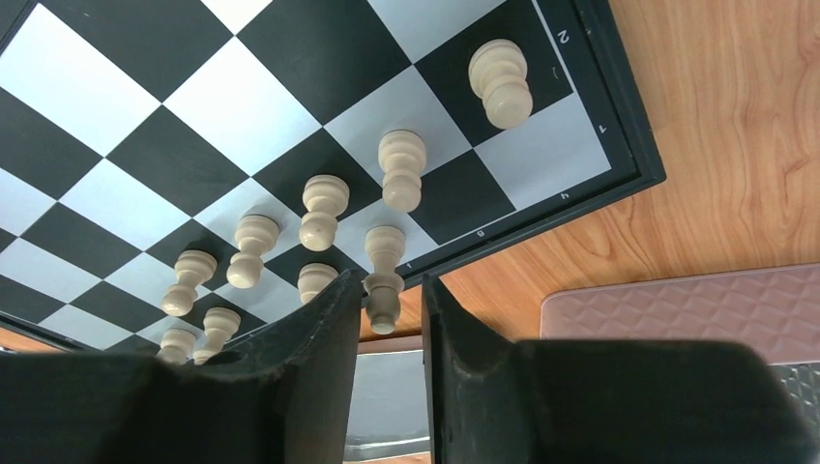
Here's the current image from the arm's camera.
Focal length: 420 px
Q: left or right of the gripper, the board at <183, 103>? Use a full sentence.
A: Aligning the TCP with the board at <183, 103> requires a shift to the left.
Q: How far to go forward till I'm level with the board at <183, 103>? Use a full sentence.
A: Counting only the direction the gripper points, the board at <183, 103> is ahead of the jaw tips by 0.031 m.
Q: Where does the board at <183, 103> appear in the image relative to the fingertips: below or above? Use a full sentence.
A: The board at <183, 103> appears above the fingertips in the image.
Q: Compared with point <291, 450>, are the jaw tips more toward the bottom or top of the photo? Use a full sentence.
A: The jaw tips are closer to the top edge than point <291, 450>.
